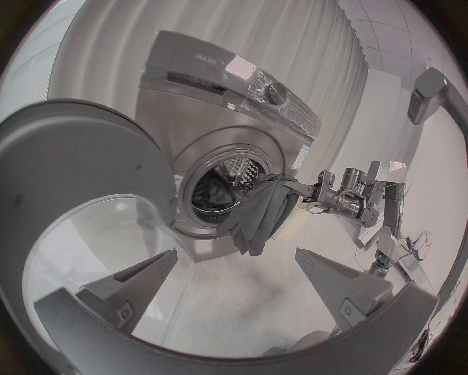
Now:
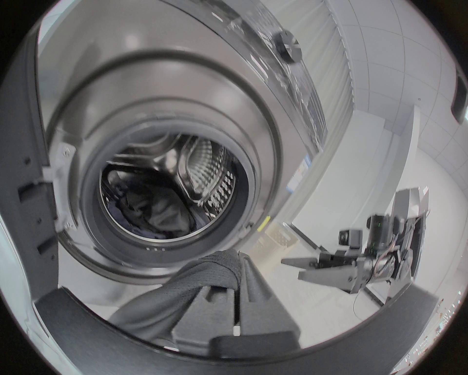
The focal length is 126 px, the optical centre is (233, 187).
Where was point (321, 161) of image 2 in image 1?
[342, 125]
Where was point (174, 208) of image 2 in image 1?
[222, 190]
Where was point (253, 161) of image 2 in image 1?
[265, 160]
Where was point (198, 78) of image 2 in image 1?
[231, 134]
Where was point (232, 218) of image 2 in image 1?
hidden
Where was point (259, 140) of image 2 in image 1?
[267, 149]
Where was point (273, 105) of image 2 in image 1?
[271, 130]
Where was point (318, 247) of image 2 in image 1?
hidden
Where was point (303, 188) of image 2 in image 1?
[325, 156]
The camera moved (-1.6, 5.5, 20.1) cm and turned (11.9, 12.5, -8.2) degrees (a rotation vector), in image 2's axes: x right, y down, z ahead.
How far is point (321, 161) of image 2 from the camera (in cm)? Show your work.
Match in image 1: (342, 125)
Lens distortion: too large to triangulate
Estimated depth ≈ 176.8 cm
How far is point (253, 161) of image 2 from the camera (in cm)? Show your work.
Match in image 1: (265, 160)
Lens distortion: small
Corrected for the turn = (265, 160) rotated by (-11.9, -12.5, 8.2) degrees = (238, 190)
Disparity in y = 190 − 161 = 29 px
Pixels from centre = 190 − 187 = 3 px
Depth = (focal length × move down − pixels from centre × move ahead) / disparity = (126 × 5.5 − 3 × 20.1) / 29 = (693 − 60.3) / 29 = 632.7 / 29 = 21.8 cm
